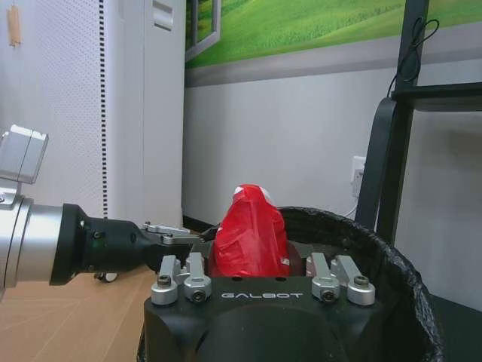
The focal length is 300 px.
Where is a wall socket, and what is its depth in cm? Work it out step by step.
Pixel: (358, 161)
Edges: (353, 195), (359, 156)
Size in pixels = sqrt((359 - 353)^2 + (195 - 156)^2) = 39 px
Physical size ≈ 12.3 cm
Distance from the camera = focal length * physical size / size in pixels = 300 * 12.3 / 39 = 94.6 cm
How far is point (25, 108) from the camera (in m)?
1.43
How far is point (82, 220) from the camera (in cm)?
26.0
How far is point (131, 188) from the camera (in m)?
0.93
